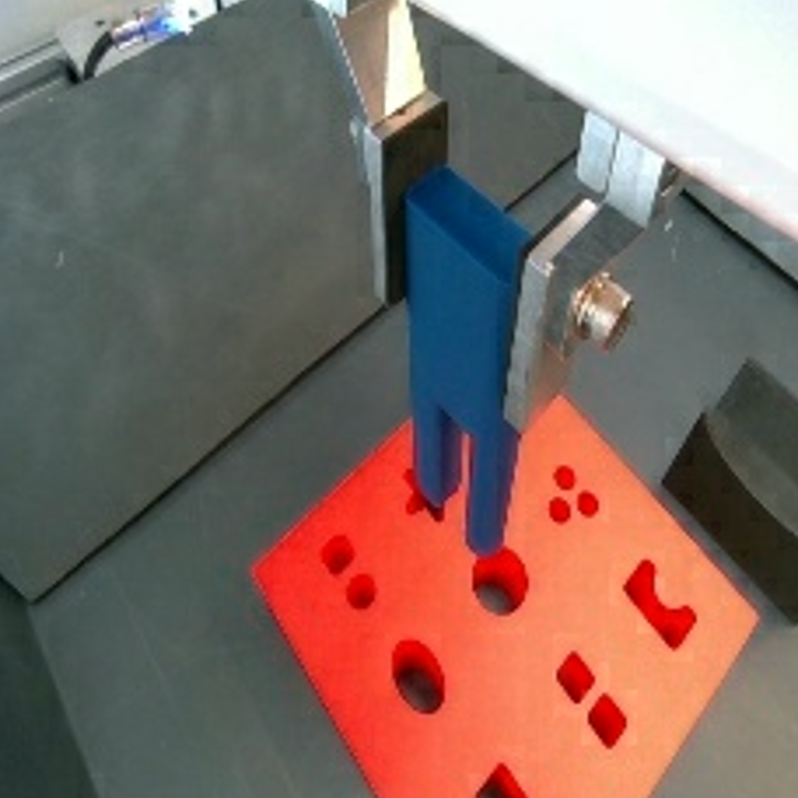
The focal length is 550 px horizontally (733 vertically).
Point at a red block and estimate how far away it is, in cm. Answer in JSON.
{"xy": [512, 712], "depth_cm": 31.7}
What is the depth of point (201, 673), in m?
0.371
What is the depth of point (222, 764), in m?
0.348
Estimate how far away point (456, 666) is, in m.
0.327
